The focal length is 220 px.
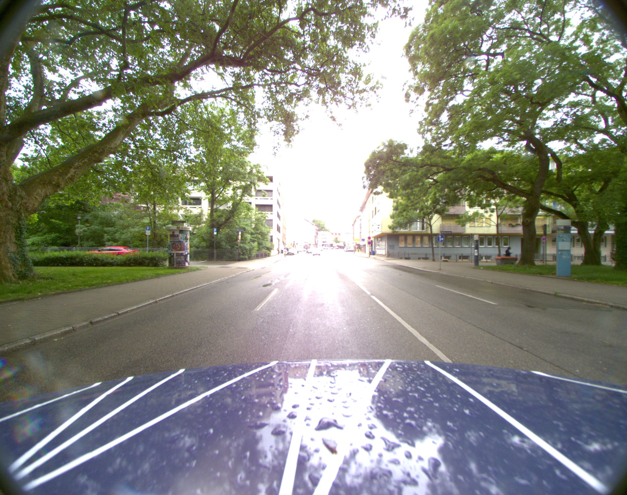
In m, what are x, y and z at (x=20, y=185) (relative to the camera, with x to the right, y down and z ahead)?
(-10.04, -2.19, 7.51)

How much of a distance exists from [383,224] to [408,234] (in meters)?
4.42

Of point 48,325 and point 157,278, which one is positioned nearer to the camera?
point 48,325

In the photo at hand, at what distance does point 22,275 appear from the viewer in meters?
7.27

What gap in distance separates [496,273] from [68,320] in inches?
746

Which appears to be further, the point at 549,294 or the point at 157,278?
the point at 157,278

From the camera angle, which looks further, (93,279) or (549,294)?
(93,279)

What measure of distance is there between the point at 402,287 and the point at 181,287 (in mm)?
9297

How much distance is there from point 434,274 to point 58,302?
1706 cm

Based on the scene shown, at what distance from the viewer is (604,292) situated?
7959 millimetres

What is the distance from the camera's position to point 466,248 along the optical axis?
34880 mm

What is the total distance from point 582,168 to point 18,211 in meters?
30.1

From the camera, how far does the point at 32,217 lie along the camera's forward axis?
25.4 ft

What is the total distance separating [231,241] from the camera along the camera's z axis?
25.7 m

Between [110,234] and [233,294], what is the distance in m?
26.1

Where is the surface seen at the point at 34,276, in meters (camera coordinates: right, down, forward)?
(-9.72, 0.93, 7.64)

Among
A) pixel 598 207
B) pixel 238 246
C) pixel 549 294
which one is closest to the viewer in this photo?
pixel 549 294

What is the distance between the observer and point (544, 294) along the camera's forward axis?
26.1 ft

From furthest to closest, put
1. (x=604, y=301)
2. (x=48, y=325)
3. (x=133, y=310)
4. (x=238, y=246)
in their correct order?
(x=238, y=246)
(x=604, y=301)
(x=133, y=310)
(x=48, y=325)

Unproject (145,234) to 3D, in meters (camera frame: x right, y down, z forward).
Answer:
(-19.50, -1.75, 25.35)

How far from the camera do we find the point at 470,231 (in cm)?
3385

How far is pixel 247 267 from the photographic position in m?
19.4

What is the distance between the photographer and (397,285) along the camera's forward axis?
387 inches
